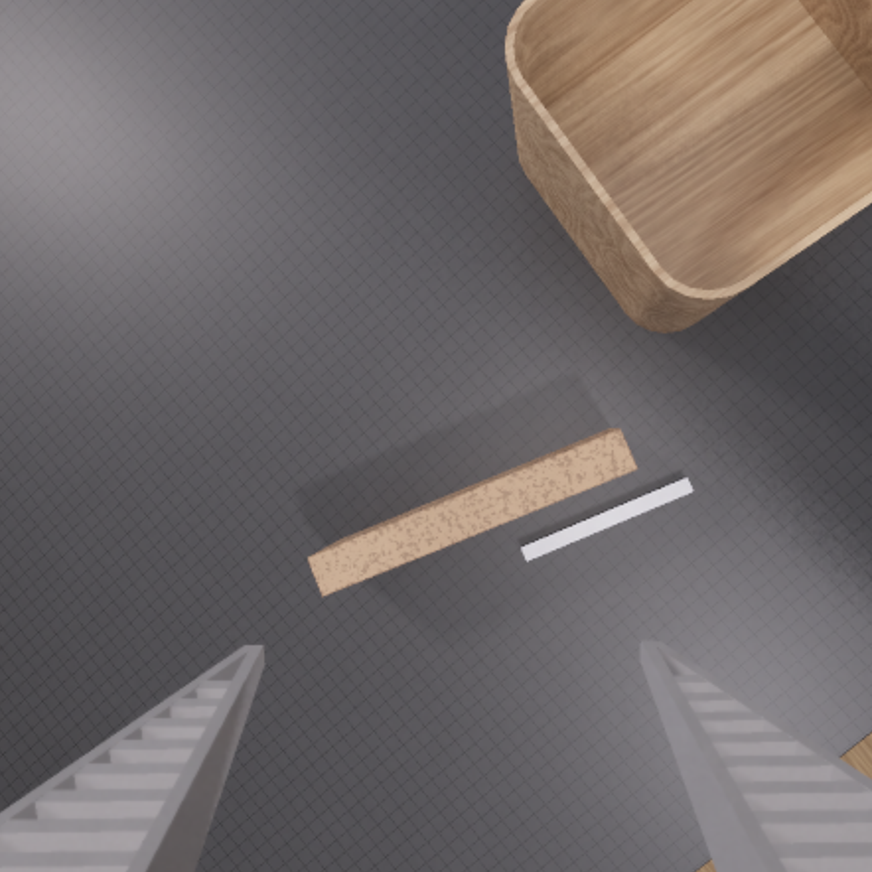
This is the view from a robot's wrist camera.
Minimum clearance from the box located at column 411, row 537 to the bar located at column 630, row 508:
2cm
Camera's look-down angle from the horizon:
81°
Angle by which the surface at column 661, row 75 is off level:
0°
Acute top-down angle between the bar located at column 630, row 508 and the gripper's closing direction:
23°
